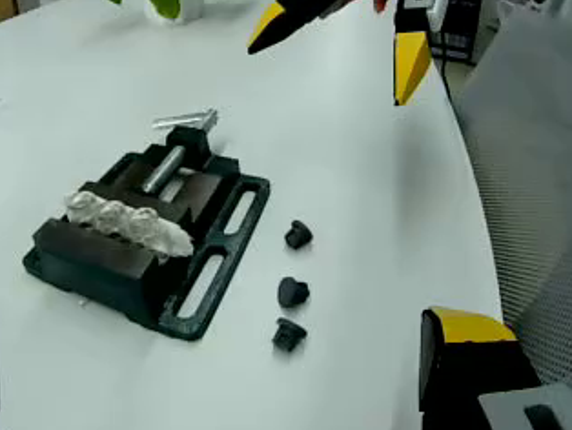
how far away is the surface at (0, 148) from the camera in this shot
Answer in mm.

330 millimeters

Has the black vise at pixel (112, 263) got more than 100 millimeters of space between it and the camera? True or false?

True

Between the surface at (226, 64) and the surface at (104, 132), which is nearer the lens?

The surface at (104, 132)

Tell me by how much the surface at (452, 4) is farther from the camera than the surface at (71, 276). Answer in mm.

2261 millimeters

